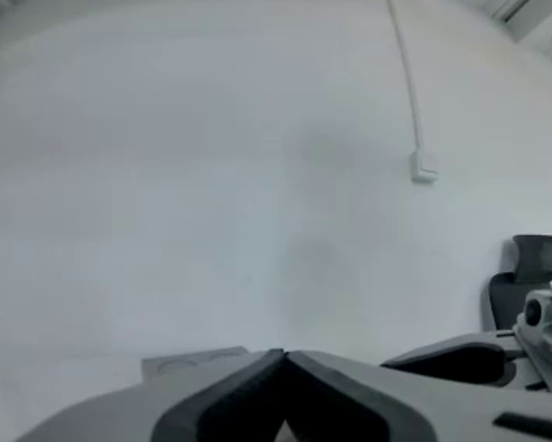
Query: what is distance of the point at 409,137 to the camera
(A) 49.6 inches
(B) 9.7 inches
(C) 28.8 inches
(D) 16.7 inches
Result: (C)
Query: The point at 398,129 is how far from the camera?
(A) 7.8 inches
(B) 4.0 inches
(C) 15.0 inches
(D) 28.8 inches
Result: (D)
Query: What's the camera's distance to the point at 443,101?
(A) 30.4 inches
(B) 53.7 inches
(C) 95.0 inches
(D) 17.2 inches
Result: (A)
Query: Check whether the distance from the camera to the point at 398,119 is below 70 inches.
(A) Yes
(B) No
Result: (A)
Query: Depth estimate for the point at 436,167, please.
(A) 16.7 inches
(B) 26.7 inches
(C) 42.6 inches
Result: (B)
